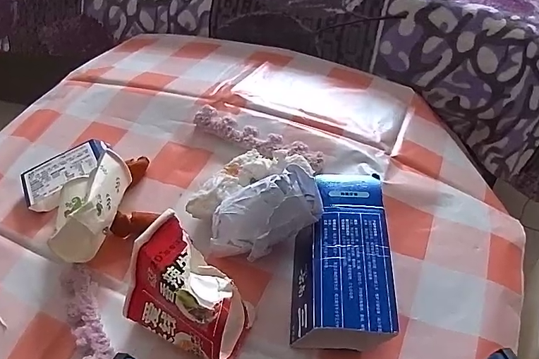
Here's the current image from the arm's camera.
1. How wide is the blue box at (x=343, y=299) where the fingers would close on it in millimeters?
To fit around the blue box at (x=343, y=299), the fingers should spread 74 mm.
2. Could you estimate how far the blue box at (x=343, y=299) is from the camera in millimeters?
The distance from the camera to the blue box at (x=343, y=299) is 288 mm.
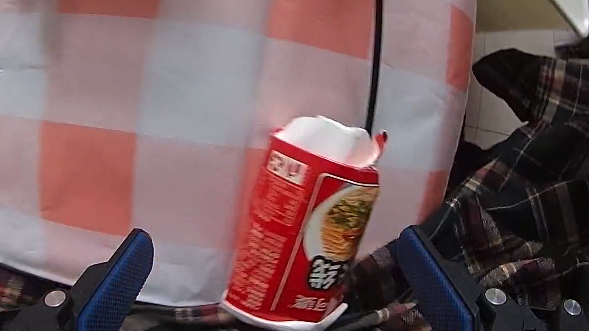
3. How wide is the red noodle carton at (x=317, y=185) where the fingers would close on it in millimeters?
To fit around the red noodle carton at (x=317, y=185), the fingers should spread 50 mm.
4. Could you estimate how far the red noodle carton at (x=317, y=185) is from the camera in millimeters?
The distance from the camera to the red noodle carton at (x=317, y=185) is 120 mm.
